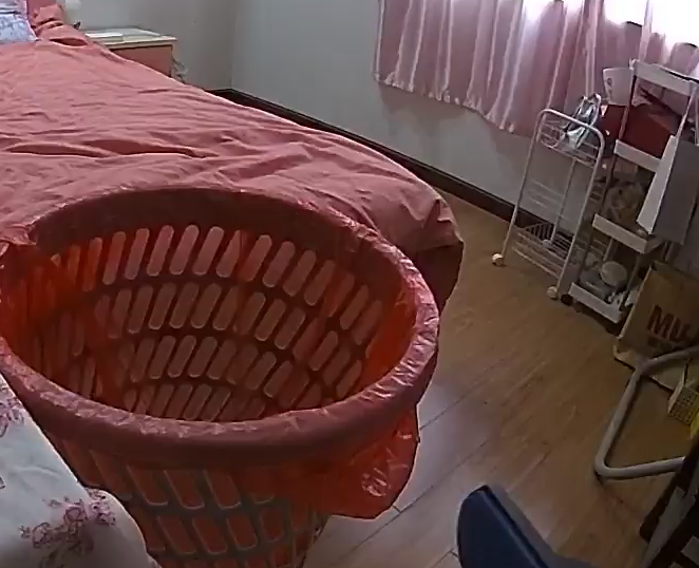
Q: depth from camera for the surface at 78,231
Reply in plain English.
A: Roughly 0.43 m from the viewpoint.
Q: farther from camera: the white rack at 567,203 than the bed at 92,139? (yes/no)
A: Yes
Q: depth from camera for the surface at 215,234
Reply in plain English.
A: Approximately 0.50 m.
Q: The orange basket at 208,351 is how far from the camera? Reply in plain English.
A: The orange basket at 208,351 sits about 0.54 m away.
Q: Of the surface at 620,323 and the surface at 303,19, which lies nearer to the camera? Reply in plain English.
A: The surface at 620,323, it seems.
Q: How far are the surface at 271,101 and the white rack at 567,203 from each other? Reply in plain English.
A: About 1.64 m apart.
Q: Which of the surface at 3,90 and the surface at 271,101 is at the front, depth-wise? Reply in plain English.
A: The surface at 3,90 is closest.
